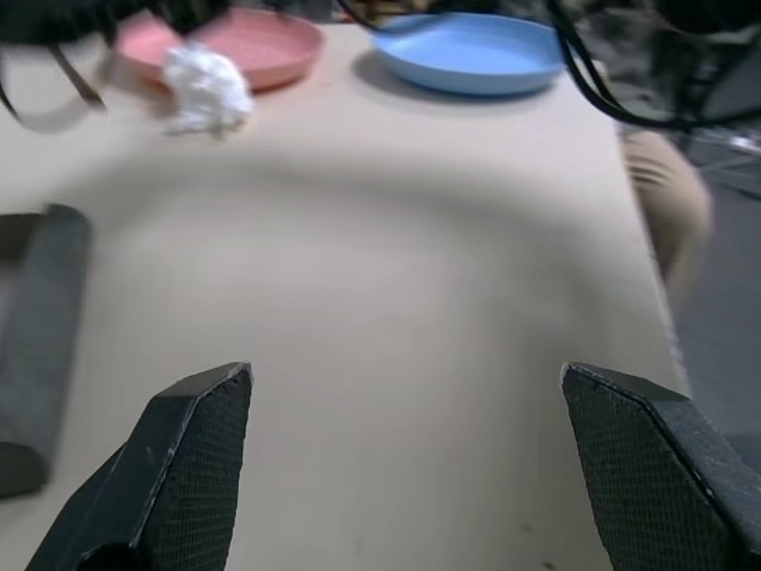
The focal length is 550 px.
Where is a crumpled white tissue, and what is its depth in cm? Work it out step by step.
Position in the image: (202, 86)
Edges: (206, 46), (210, 134)
Span in pixels = sqrt((210 - 206)^2 + (134 - 46)^2) = 88 px
Actual span: about 6.6 cm
Depth = focal length * actual span / span in pixels = 550 * 6.6 / 88 = 41.2 cm
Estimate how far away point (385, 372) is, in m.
0.231
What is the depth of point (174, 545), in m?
0.064
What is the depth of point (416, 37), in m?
0.576
